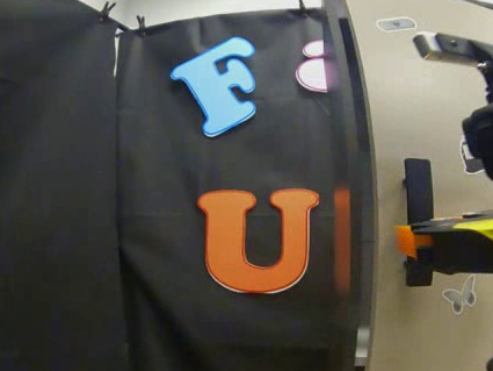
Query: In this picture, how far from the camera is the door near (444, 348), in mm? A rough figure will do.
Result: 399
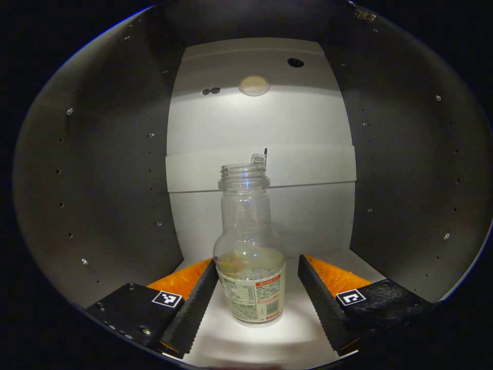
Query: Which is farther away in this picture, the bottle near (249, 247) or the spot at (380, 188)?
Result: spot at (380, 188)
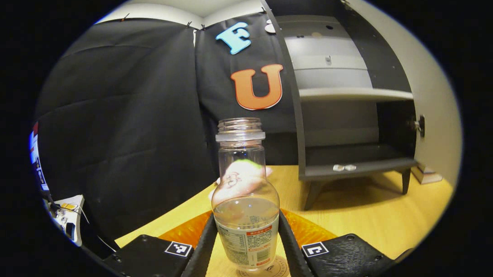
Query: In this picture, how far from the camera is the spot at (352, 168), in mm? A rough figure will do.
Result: 277
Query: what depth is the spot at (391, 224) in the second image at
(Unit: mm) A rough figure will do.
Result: 157
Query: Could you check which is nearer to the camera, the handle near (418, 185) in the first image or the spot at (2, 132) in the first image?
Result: handle near (418, 185) in the first image
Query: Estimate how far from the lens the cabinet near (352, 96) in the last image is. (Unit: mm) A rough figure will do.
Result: 227
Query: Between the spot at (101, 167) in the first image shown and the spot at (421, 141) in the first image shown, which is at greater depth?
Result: spot at (101, 167) in the first image shown
